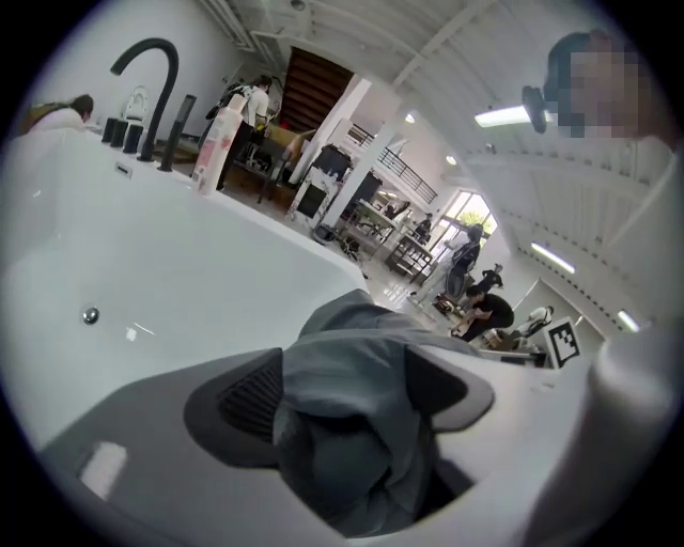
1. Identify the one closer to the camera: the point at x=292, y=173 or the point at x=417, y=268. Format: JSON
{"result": "point at x=292, y=173"}
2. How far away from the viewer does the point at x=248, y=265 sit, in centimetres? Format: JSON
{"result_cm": 29.2}
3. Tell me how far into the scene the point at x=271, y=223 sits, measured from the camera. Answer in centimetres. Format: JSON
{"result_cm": 32.3}
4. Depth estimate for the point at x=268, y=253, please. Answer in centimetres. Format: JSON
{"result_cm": 30.2}
